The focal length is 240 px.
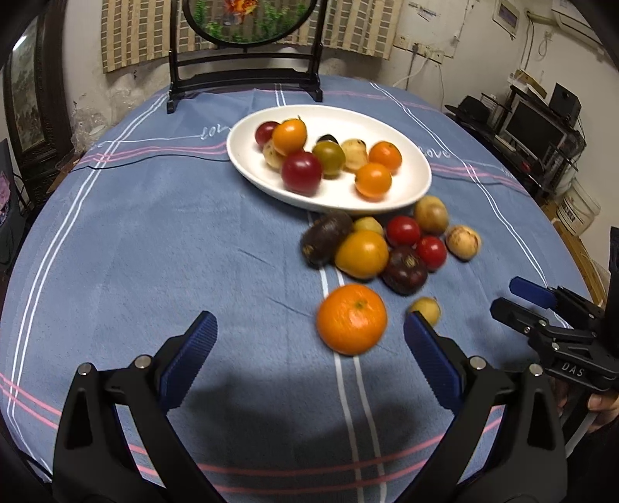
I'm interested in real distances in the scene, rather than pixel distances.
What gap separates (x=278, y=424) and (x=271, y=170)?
24.2 cm

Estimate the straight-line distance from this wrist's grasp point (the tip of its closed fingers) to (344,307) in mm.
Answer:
21

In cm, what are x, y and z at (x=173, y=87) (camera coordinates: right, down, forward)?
(-30.4, -35.3, 37.8)

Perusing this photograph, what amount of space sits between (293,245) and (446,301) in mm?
146

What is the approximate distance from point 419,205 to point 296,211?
0.122 meters

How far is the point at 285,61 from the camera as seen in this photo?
35.58 inches

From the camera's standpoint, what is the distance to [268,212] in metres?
0.222

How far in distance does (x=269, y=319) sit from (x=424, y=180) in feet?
0.746

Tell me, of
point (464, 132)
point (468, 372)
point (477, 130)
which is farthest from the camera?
point (477, 130)

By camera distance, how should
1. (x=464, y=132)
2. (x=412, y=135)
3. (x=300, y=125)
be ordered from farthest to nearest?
(x=464, y=132) → (x=412, y=135) → (x=300, y=125)

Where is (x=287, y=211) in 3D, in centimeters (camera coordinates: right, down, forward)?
(-2.1, -3.3, 22.6)

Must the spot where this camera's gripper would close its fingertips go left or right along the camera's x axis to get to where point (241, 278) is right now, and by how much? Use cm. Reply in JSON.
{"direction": "left", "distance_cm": 5.1}

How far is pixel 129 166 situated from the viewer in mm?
244

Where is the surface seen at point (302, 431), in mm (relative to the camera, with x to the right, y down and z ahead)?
(-4, 111, 110)

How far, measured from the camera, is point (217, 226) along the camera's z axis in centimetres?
20.5

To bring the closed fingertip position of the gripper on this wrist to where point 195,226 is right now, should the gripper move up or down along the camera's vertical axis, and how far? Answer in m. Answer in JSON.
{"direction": "up", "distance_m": 0.053}

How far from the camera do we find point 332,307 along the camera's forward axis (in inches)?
5.42

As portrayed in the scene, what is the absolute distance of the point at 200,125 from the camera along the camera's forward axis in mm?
329

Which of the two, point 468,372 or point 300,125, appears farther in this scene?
point 300,125

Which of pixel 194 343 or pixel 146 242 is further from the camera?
pixel 146 242

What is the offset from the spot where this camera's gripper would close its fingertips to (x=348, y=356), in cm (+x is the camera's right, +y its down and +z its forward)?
(2.7, 4.1, 1.8)

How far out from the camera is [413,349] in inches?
3.75

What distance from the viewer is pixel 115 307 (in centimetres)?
14.0

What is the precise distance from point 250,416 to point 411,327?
0.350ft

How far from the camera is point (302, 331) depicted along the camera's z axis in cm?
15.6

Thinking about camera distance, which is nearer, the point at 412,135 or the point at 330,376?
the point at 330,376

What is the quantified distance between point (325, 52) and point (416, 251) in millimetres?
1192
